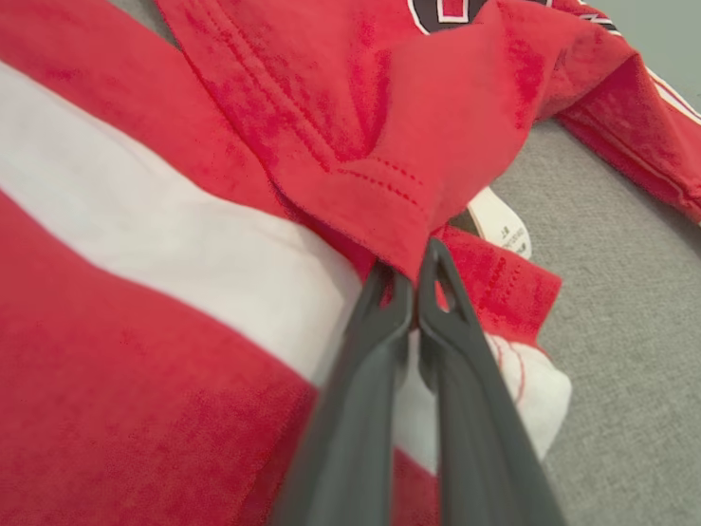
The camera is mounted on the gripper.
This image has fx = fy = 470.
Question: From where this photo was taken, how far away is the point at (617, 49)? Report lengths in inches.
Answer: About 7.5 in

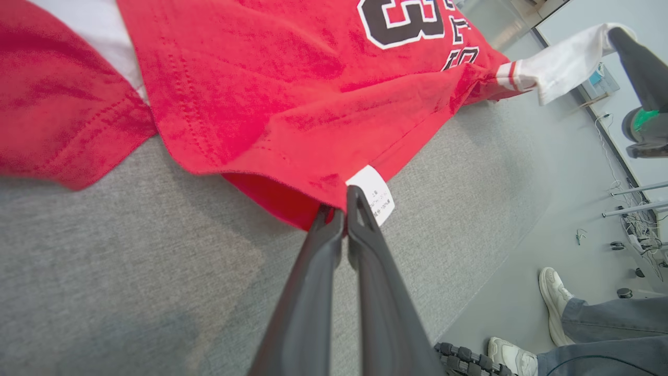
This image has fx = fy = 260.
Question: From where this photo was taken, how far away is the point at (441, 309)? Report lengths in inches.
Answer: About 7.7 in

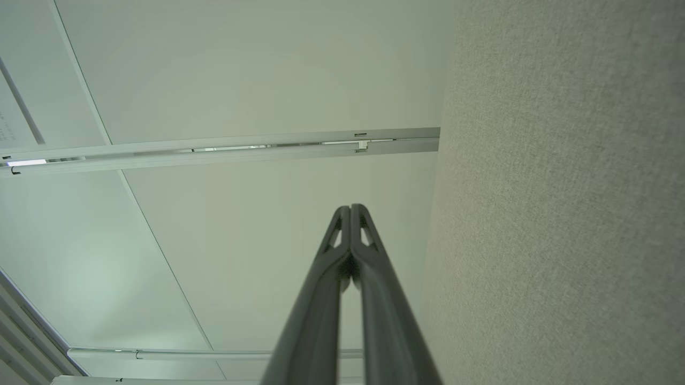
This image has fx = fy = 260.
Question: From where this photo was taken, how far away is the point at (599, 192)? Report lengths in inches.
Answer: About 5.3 in

